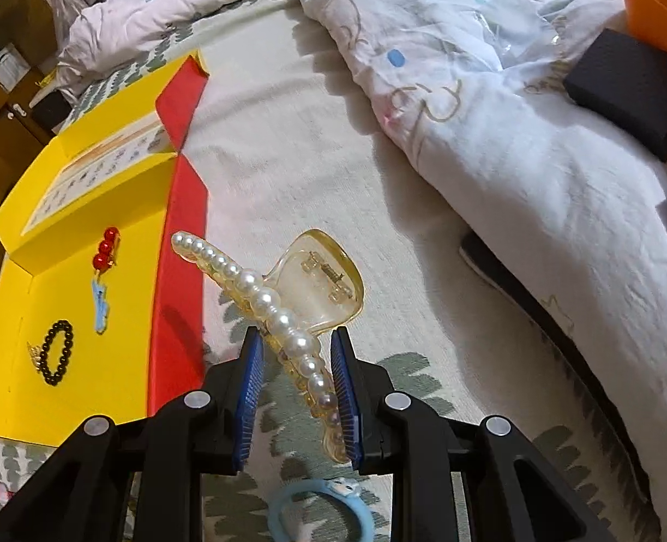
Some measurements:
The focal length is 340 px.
Is the surface at (541, 427) further away from the camera than the surface at (97, 149)? Reply YES or NO. NO
Is the surface at (574, 326) further away from the camera than the surface at (181, 268)? Reply YES or NO. NO
Is the surface at (390, 83) further away from the camera than the surface at (434, 476)? Reply YES or NO. YES
Please report the distance between the lens and the surface at (347, 508). (in inches) Just the number. 6.5
